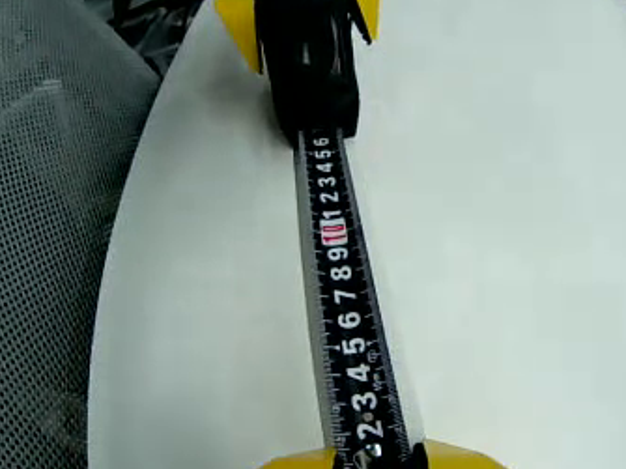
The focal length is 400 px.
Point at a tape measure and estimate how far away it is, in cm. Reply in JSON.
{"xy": [359, 393], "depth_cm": 12.7}
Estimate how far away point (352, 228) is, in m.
0.17
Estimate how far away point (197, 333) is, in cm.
15.6
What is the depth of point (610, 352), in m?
0.14
